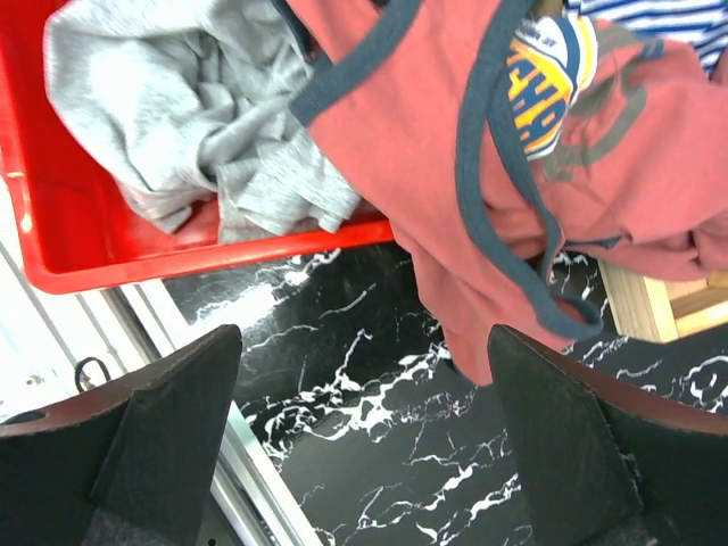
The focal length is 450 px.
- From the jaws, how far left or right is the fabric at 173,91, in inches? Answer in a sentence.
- The horizontal offset in the image from the tool tip to the fabric at 173,91 is 4.9 in to the left.
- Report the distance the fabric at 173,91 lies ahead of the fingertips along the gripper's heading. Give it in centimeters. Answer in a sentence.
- The fabric at 173,91 lies ahead of the gripper tips, along the gripper axis, by 19.9 cm.
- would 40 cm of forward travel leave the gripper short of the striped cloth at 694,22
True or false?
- false
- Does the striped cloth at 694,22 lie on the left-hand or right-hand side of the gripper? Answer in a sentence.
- Relative to my fingers, the striped cloth at 694,22 is on my right.
